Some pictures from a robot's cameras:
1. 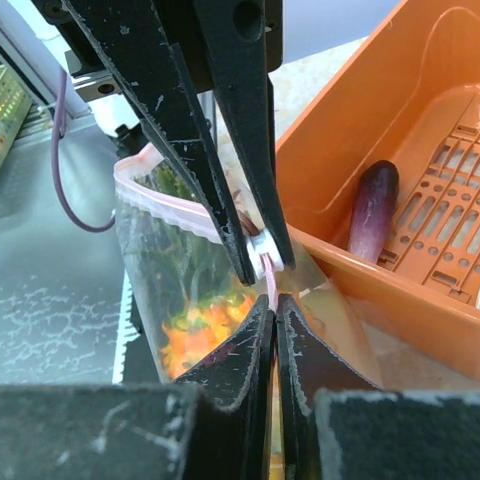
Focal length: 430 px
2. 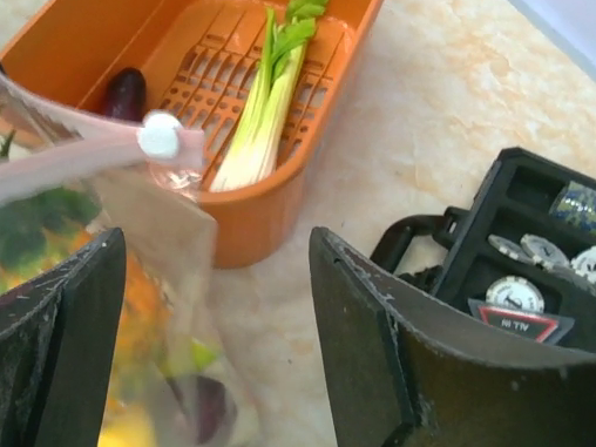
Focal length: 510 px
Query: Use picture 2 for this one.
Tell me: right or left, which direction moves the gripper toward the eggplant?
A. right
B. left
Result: B
